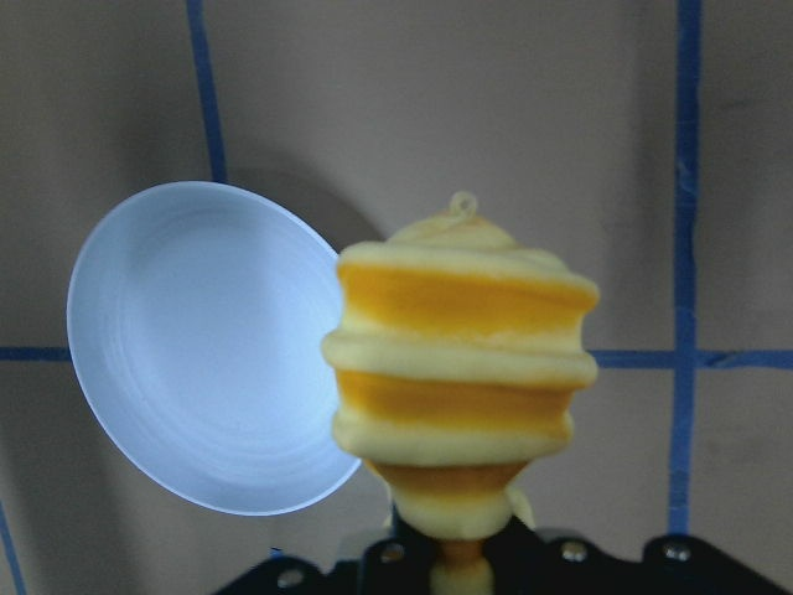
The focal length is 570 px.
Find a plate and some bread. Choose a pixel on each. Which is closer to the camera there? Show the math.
Plate: pixel (198, 346), depth ≈ 34.4 cm
Bread: pixel (459, 372), depth ≈ 10.7 cm
Comparison: 10.7 < 34.4
Closer: bread
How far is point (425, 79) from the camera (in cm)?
27.5
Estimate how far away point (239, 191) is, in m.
0.305
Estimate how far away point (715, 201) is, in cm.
25.7
